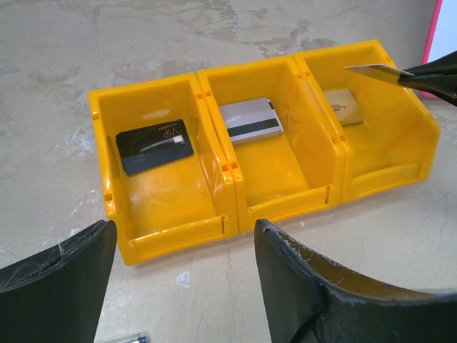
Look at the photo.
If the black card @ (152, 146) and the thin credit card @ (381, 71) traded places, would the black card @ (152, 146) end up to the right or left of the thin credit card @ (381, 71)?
Right

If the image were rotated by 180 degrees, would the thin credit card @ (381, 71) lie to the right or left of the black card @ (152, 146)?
Left

